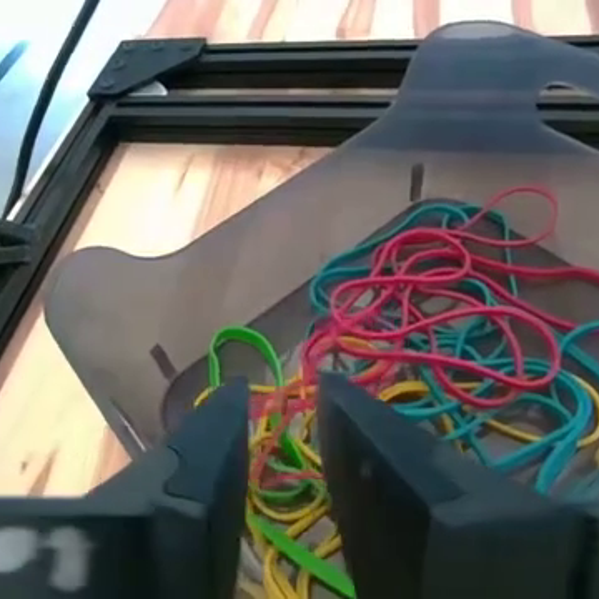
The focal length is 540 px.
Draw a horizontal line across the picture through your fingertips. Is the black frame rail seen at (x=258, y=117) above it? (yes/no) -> Yes.
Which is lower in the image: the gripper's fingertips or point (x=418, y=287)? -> The gripper's fingertips.
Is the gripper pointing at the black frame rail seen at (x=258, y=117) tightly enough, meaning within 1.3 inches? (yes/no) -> No.
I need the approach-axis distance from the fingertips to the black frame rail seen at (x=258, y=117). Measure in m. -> 0.209
